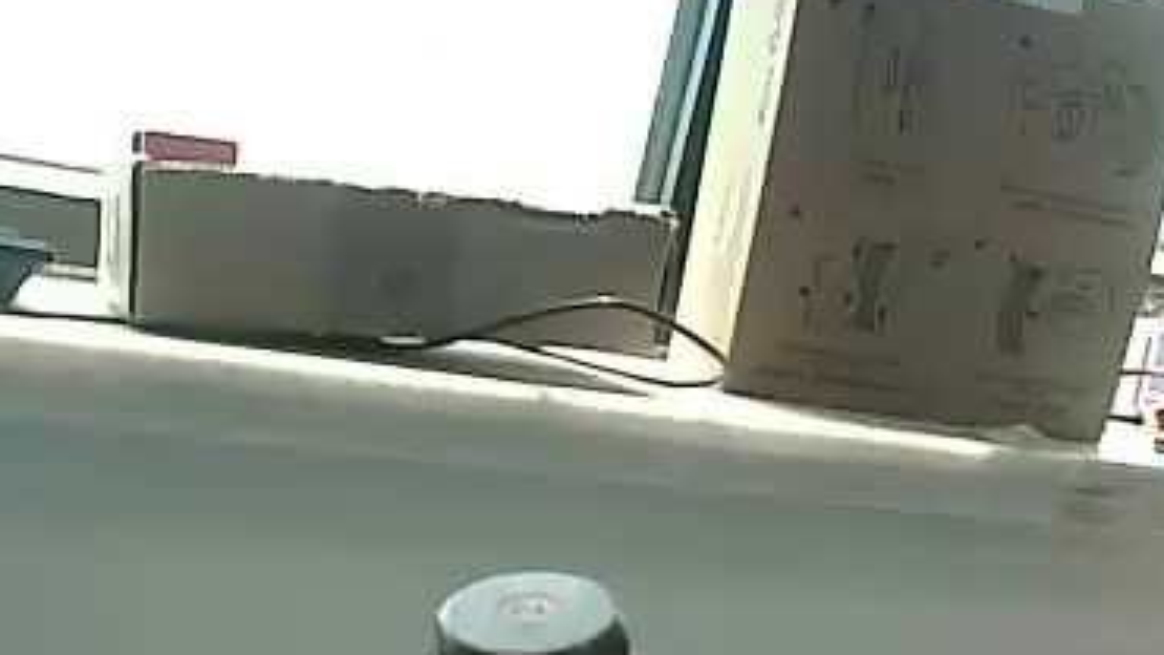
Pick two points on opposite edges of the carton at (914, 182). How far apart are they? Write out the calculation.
True span ~ 20.1 cm
Endpoints: (712, 135), (1156, 238)
Span in pixels = sqrt((1156 - 712)**2 + (238 - 135)**2) = 456 px
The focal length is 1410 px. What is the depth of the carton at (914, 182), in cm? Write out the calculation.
Depth = focal length * true span / span in pixels = 1410 * 20.1 / 456 = 62.2 cm
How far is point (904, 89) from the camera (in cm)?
56.8
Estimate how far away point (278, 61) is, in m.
0.828
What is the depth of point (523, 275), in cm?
51.8
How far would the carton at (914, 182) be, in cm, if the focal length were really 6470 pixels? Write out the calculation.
Depth = focal length * true span / span in pixels = 6470 * 20.1 / 456 = 285.2 cm
